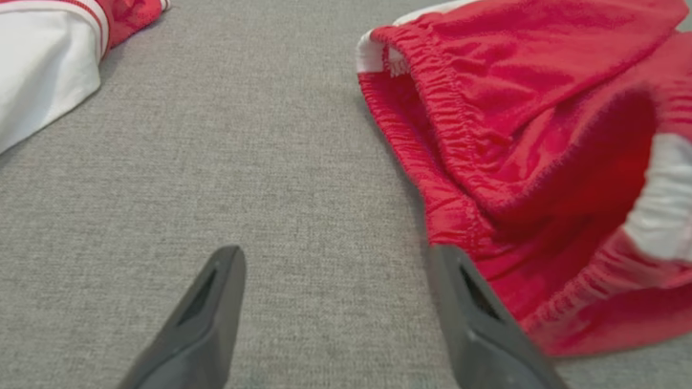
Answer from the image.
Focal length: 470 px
Out of point [650, 361] and point [296, 195], which is closer in? Tell me briefly. Answer: Point [650, 361] is closest.
Which has more distance from the camera: point [160, 208] or point [258, 332]? Tell me briefly. Answer: Point [160, 208].
I need to know which is nearer the camera, point [95, 193] or point [326, 102]. Tell me briefly. Answer: point [95, 193]
Give an estimate of the distance between point [326, 102] and point [160, 208]. Tell me briefly. Answer: Around 9.3 centimeters, point to point.
